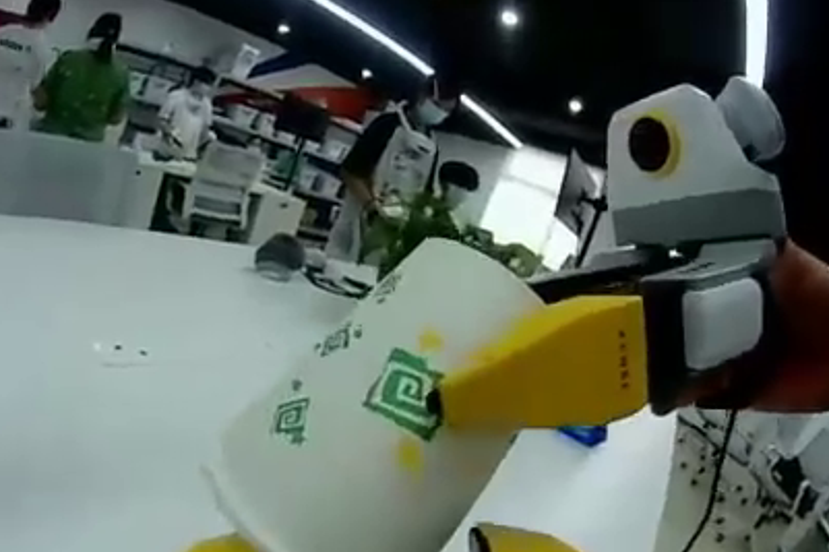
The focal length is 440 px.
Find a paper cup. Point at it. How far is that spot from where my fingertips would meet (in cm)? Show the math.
Where the fingertips would meet: at (364, 497), depth ~ 12.4 cm
Paper cup: at (346, 482), depth ~ 8.7 cm
Ahead = object depth - fingertip depth = 8.7 - 12.4 = -3.7 cm
Right of the fingertips ~ -0.3 cm
Down from the fingertips ~ -1.9 cm
Total distance = sqrt(ahead**2 + right**2 + down**2) = sqrt((-3.7)**2 + (-0.3)**2 + (-1.9)**2) = 4.2 cm
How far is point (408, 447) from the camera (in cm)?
9.0
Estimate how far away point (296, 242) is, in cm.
106.9
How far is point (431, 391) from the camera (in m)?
0.091
